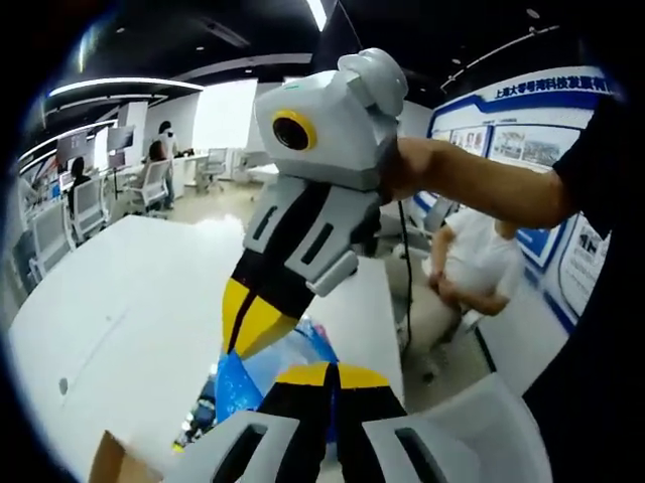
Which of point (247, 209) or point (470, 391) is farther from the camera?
point (247, 209)

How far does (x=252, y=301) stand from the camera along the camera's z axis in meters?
0.121

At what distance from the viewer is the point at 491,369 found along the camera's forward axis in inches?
46.09

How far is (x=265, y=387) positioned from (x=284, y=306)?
0.051 metres

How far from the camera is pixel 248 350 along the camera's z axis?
11.3 cm

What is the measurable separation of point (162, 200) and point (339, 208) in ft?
11.168

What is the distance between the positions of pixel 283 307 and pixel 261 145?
4.543 m

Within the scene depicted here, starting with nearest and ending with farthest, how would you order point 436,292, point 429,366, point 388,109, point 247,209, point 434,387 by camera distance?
point 388,109
point 436,292
point 434,387
point 429,366
point 247,209

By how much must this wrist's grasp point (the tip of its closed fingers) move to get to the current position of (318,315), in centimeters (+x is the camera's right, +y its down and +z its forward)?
(-2.7, 5.3, 29.8)

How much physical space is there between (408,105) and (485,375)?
438.2cm

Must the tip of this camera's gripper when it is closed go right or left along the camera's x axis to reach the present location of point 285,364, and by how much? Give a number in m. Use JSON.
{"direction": "left", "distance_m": 0.026}

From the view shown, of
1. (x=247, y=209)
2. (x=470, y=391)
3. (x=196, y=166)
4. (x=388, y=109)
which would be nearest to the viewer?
(x=388, y=109)

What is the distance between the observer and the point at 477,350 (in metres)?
1.373

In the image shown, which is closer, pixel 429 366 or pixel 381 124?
pixel 381 124

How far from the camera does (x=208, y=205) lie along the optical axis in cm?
281.8

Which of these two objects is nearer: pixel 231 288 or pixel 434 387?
pixel 231 288

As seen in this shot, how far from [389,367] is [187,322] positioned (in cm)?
38.3

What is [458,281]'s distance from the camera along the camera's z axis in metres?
0.866

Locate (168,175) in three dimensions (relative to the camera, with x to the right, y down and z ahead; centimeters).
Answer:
(-226.7, -122.2, 209.0)

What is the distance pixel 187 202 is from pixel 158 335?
3496 millimetres

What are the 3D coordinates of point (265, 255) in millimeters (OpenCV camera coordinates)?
(-42, -6, 126)

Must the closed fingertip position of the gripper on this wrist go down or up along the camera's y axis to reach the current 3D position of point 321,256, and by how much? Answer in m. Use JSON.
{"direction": "up", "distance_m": 0.055}

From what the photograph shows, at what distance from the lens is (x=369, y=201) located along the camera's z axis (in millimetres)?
115

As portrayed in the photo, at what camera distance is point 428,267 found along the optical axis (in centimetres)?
101.1

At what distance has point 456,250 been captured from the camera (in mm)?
925

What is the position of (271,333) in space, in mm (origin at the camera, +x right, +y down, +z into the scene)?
(-35, 39, 112)

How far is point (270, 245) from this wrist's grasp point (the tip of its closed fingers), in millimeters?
73
